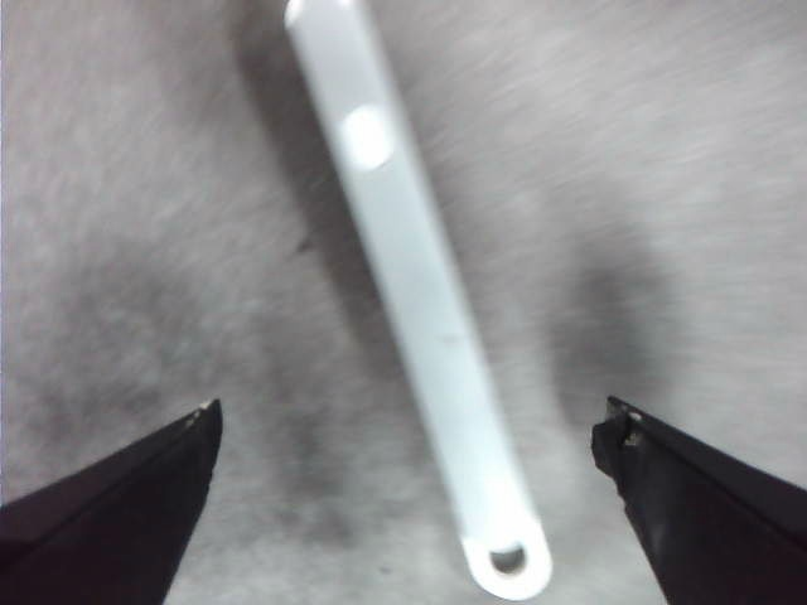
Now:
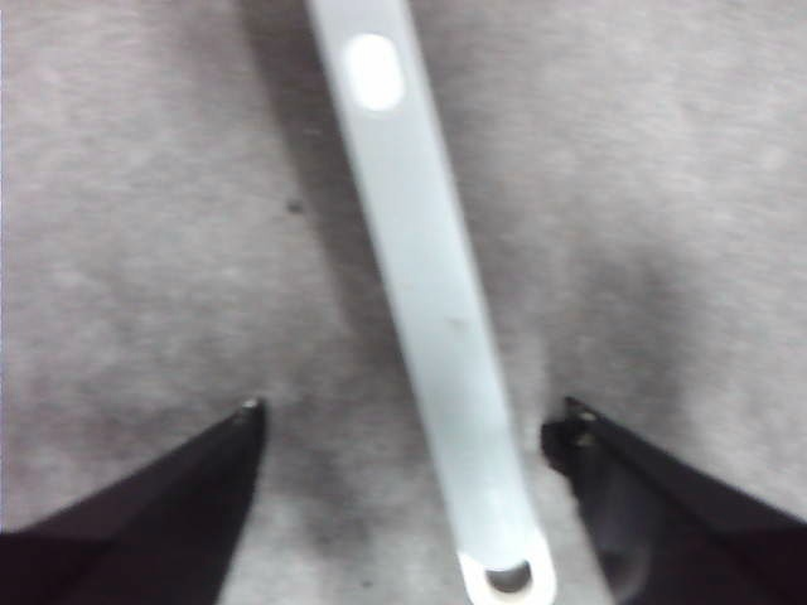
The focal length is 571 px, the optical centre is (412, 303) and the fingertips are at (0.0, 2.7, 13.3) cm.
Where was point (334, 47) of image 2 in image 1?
[334, 117]
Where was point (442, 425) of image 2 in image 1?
[441, 426]
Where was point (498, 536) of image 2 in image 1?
[497, 520]
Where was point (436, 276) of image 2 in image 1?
[432, 299]
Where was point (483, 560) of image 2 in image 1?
[486, 543]
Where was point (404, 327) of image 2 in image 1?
[402, 340]
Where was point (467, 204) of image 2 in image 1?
[453, 239]
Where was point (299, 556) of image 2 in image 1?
[325, 548]
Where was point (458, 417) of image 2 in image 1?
[456, 422]
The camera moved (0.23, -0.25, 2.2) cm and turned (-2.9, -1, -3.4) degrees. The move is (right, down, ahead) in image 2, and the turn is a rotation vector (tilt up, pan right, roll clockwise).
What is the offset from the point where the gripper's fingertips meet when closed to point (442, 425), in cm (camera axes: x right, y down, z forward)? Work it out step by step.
In image 1: (441, 426)
Lens distortion: small
With the camera's turn undone = (441, 426) rotated by (2.9, 1, 3.4) degrees = (444, 398)
Disparity in y = 398 - 425 = -27 px
Pixels from centre = 398 - 303 = 95 px
Depth = (focal length × move down - pixels from centre × move ahead) / disparity = (571 × (-0.25) - 95 × 2.2) / (-27) = (-142.75 - 209) / (-27) = -351.75 / (-27) = 13.0 cm
Right of the camera = (x - centre x) × depth / focal length = (442 - 412) × 13.0 / 571 = 0.7 cm
Down from the camera = (y - centre y) × depth / focal length = (425 - 303) × 13.0 / 571 = 2.8 cm
Offset = (right, down, depth) - fingertips = (0.7, 2.8, 13.0) - (0.0, 2.7, 13.3) = (0.7, 0.1, -0.3) cm
Would closing now pinch that exact spot? yes
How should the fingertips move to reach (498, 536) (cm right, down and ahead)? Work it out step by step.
In image 1: (497, 520)
Lens distortion: small
With the camera's turn undone = (497, 520) rotated by (2.9, 1, 3.4) degrees = (494, 493)
Disparity in y = 493 - 536 = -43 px
Pixels from centre = 493 - 303 = 190 px
Depth = (focal length × move down - pixels from centre × move ahead) / disparity = (571 × (-0.25) - 190 × 2.2) / (-43) = (-142.75 - 418) / (-43) = -560.75 / (-43) = 13.0 cm
Right of the camera = (x - centre x) × depth / focal length = (498 - 412) × 13.0 / 571 = 2.0 cm
Down from the camera = (y - centre y) × depth / focal length = (536 - 303) × 13.0 / 571 = 5.3 cm
Offset = (right, down, depth) - fingertips = (2.0, 5.3, 13.0) - (0.0, 2.7, 13.3) = (2.0, 2.6, -0.3) cm
Would closing now pinch that exact spot? no
